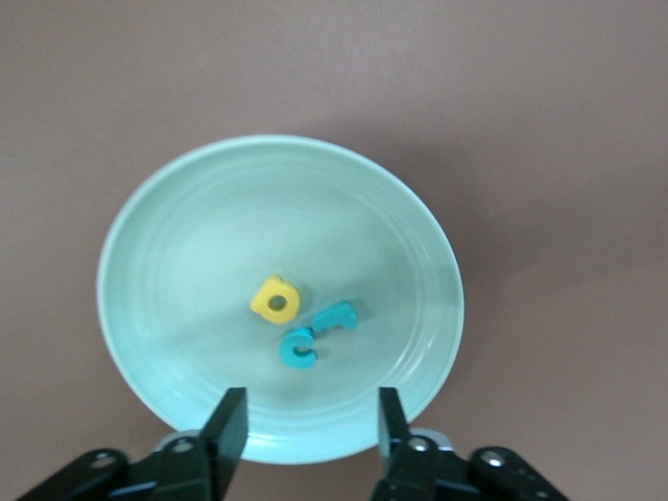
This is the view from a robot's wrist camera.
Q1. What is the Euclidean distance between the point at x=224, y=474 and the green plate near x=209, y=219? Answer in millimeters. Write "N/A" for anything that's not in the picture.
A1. 132 mm.

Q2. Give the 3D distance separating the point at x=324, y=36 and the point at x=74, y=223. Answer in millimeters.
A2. 172 mm.

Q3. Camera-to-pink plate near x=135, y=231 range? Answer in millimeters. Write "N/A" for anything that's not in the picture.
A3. N/A

